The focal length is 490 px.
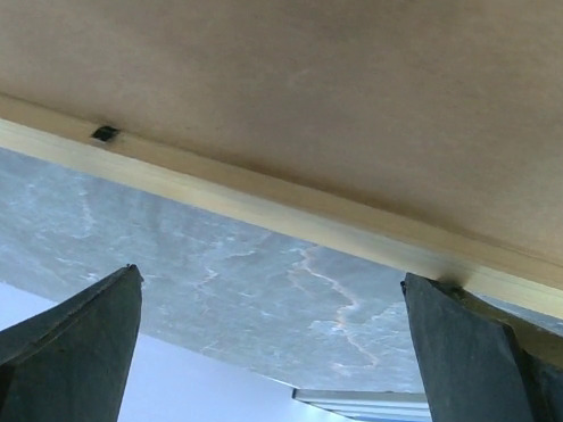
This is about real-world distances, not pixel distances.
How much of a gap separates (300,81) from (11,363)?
0.235 ft

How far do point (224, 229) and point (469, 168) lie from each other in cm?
8.7

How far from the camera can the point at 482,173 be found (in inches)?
4.23

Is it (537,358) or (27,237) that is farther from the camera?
(27,237)

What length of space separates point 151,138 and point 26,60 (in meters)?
0.034

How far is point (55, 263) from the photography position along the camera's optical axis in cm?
27.4

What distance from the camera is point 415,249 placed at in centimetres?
13.0

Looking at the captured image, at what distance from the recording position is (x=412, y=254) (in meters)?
0.132

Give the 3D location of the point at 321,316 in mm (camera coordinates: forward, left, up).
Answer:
(232, -19, -50)

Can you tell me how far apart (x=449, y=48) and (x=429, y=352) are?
7.6 centimetres

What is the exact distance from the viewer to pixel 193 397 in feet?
1.608

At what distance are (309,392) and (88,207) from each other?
35.0 centimetres

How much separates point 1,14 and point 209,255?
114 mm

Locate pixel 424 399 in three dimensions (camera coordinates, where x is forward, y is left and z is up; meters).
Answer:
(0.354, -0.103, -0.136)

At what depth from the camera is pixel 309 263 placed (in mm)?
176

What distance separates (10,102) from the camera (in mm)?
132

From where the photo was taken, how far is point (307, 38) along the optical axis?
8.9cm

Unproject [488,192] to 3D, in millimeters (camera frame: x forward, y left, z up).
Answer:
(112, -47, 4)

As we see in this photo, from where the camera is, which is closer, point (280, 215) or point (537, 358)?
point (537, 358)

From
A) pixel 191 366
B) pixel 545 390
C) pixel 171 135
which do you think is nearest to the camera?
pixel 545 390

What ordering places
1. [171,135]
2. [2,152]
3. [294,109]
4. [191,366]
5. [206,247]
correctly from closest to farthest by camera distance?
[294,109] < [171,135] < [2,152] < [206,247] < [191,366]

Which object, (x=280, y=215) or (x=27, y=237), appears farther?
(x=27, y=237)

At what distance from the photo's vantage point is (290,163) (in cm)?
12.5
